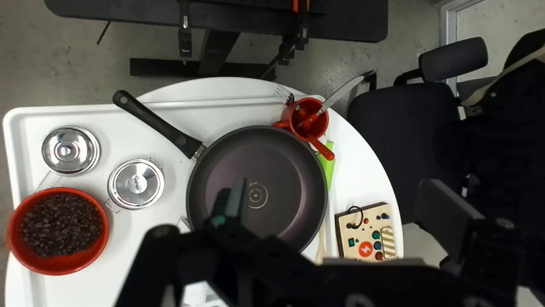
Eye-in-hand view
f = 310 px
Compute the norm of the vector from the red mug at pixel column 310, row 119 to the pan at pixel column 272, row 170. 5.7in.
Identify whichever of pixel column 466, row 109 and the red mug at pixel column 310, row 119 lies farther from the camera. Pixel column 466, row 109.
Distance, pixel column 257, row 120 to the button board at pixel column 366, row 234? 15.1in.
Could you estimate how far the pan at pixel column 272, row 170 is from the camera? 28.1in.
